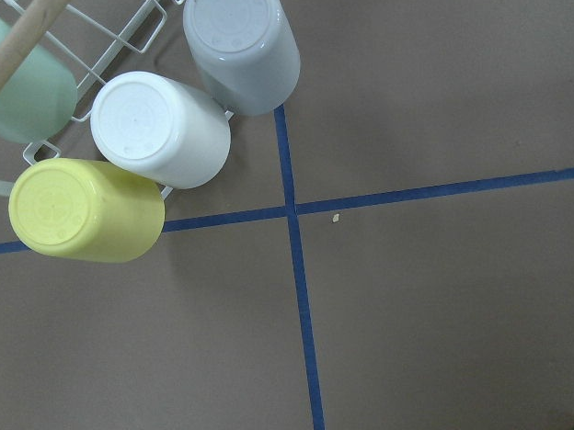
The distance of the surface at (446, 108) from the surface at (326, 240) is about 16 centimeters.
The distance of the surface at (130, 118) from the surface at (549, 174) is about 34 centimeters.
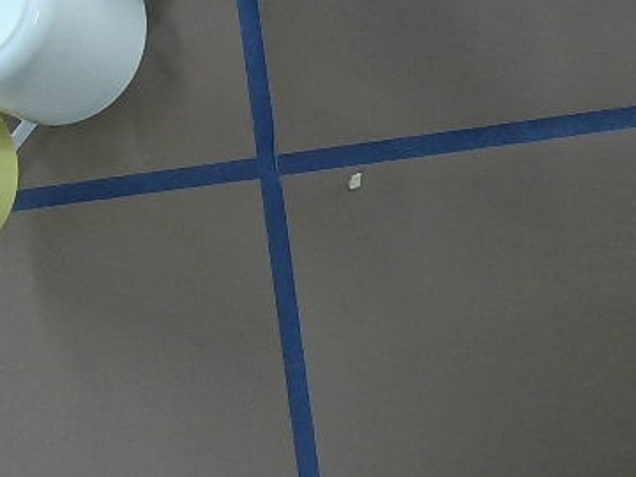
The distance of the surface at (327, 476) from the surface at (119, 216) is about 15 centimeters.
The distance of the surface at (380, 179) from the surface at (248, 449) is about 14 centimeters.
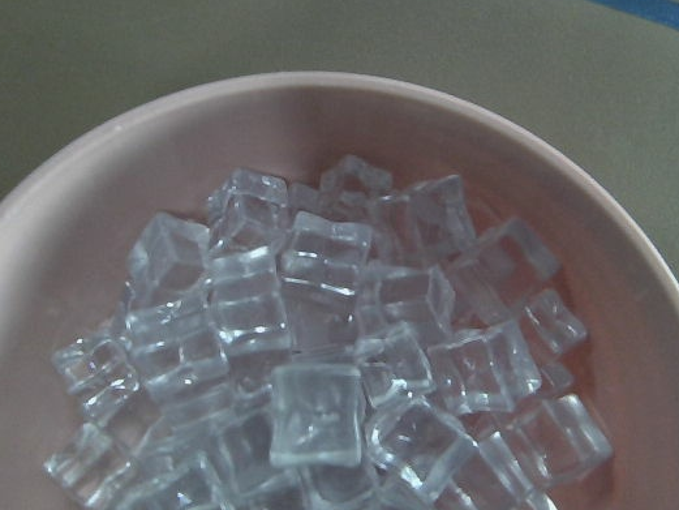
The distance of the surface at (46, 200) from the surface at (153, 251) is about 4 centimeters.
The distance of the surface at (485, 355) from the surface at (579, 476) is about 5 centimeters.
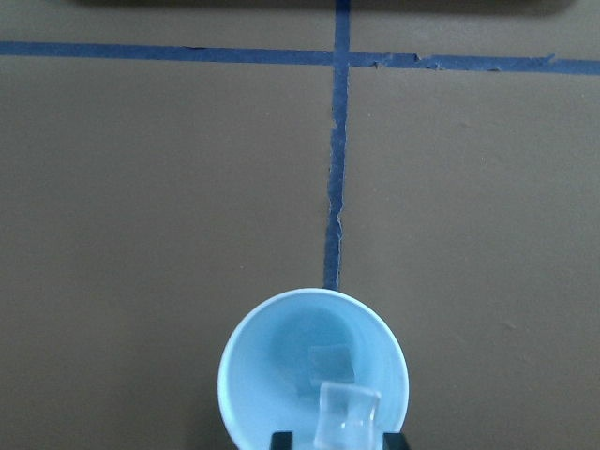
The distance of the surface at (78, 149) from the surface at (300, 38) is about 16 centimeters.
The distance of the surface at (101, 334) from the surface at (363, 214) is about 17 centimeters.
